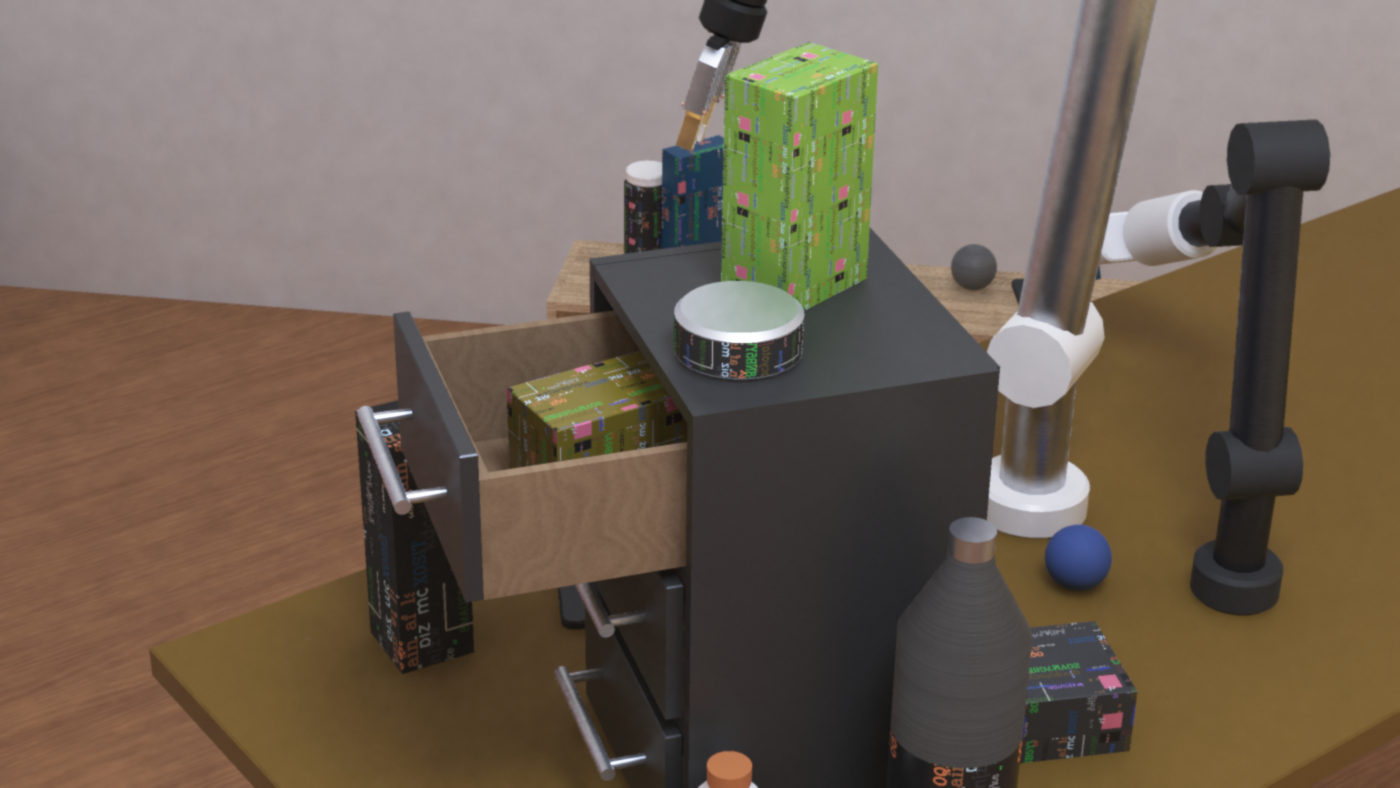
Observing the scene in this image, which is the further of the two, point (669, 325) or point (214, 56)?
point (214, 56)

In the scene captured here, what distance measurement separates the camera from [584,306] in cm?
294.3

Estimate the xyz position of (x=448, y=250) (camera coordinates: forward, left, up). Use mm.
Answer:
(4295, 479, 274)

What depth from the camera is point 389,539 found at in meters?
1.76

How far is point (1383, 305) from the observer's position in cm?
242.2

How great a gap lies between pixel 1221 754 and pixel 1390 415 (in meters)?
0.60

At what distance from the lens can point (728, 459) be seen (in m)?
1.44

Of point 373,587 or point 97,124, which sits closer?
point 373,587

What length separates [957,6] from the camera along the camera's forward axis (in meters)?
3.92

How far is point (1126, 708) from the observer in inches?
67.54

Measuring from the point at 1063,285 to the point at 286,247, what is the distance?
2.69 m

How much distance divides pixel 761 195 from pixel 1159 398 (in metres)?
0.85

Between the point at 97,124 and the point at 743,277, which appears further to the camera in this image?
the point at 97,124

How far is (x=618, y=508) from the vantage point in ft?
4.75

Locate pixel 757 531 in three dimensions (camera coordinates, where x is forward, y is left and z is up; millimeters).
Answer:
(1469, -37, -90)

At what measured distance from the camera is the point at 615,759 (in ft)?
5.27

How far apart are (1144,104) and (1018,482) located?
210.2 centimetres
